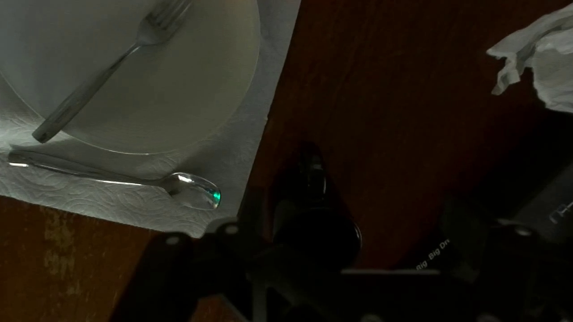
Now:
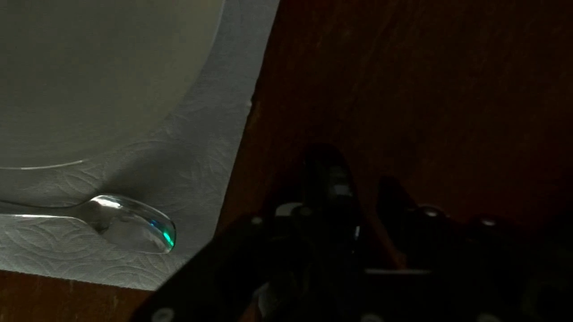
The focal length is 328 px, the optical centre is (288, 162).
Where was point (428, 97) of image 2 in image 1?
[374, 115]
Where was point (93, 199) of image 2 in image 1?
[172, 175]
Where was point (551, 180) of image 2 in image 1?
[461, 169]
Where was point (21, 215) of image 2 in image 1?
[129, 184]
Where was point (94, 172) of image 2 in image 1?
[174, 158]
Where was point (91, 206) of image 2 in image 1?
[171, 180]
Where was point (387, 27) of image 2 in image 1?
[347, 75]
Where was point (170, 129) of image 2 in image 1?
[219, 133]
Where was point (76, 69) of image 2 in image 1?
[171, 99]
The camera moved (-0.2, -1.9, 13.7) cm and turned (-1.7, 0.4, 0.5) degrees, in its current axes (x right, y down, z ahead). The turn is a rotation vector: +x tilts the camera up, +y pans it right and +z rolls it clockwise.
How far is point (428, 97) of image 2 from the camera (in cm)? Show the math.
In image 1: (374, 115)
Lens distortion: small
With the camera's turn undone = (374, 115) rotated by (1.7, -0.4, -0.5) degrees = (372, 104)
Shift in x = 372 - 428 = -56 px
Pixels from centre = 372 - 288 = 84 px
Depth = (focal length · move right - pixels from centre · move ahead) / shift = (328 · (-0.2) - 84 · 13.7) / (-56) = (-65.6 - 1150.8) / (-56) = -1216.4 / (-56) = 21.7 cm
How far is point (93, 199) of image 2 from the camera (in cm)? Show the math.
In image 1: (172, 175)
Lens distortion: small
With the camera's turn undone = (172, 175) rotated by (1.7, -0.4, -0.5) degrees = (170, 166)
Shift in x = 170 - 93 = 77 px
Pixels from centre = 170 - 288 = -118 px
Depth = (focal length · move right - pixels from centre · move ahead) / shift = (328 · (-0.2) - (-118) · 13.7) / 77 = (-65.6 - (-1616.6)) / 77 = 1551 / 77 = 20.1 cm
